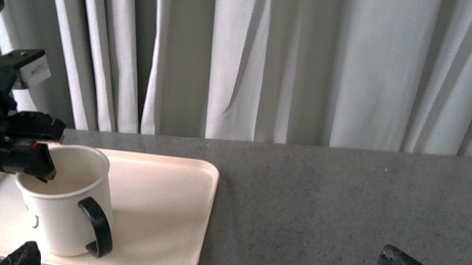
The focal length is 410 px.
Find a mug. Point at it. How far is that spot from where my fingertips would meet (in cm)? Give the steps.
Where the fingertips would meet: pixel (208, 256), depth ≈ 10.0 cm
Mug: pixel (69, 208), depth ≈ 38.0 cm
Forward = object depth − fingertip depth = 38.0 − 10.0 = 28.0 cm
Right of the fingertips ≈ -10.7 cm
Down from the fingertips ≈ 1.8 cm
Straight-line distance = √(forward² + right² + down²) = √(28.0² + (-10.7)² + 1.8²) = 30.0 cm
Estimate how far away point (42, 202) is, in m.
0.38
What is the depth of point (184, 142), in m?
0.64
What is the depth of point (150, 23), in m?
0.56
